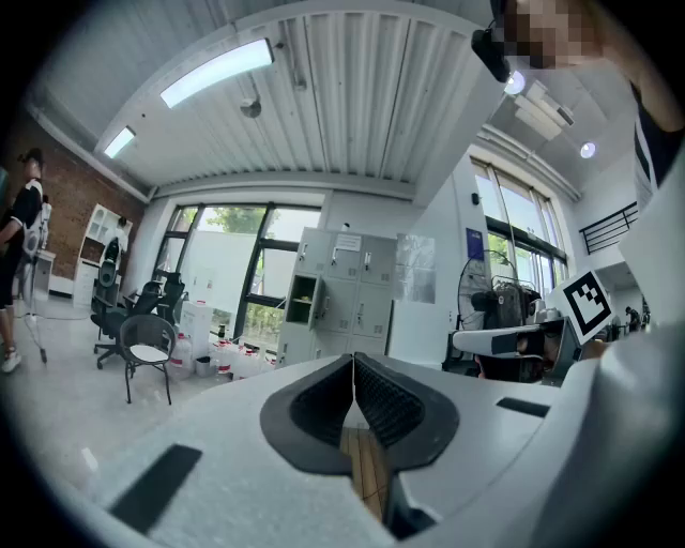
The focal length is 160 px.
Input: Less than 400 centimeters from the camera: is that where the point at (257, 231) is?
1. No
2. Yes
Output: 2.
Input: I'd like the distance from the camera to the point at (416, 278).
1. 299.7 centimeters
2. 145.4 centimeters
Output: 2.
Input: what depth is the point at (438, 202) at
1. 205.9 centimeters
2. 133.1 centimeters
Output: 1.
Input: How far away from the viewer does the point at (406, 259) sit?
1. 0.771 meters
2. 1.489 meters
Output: 2.
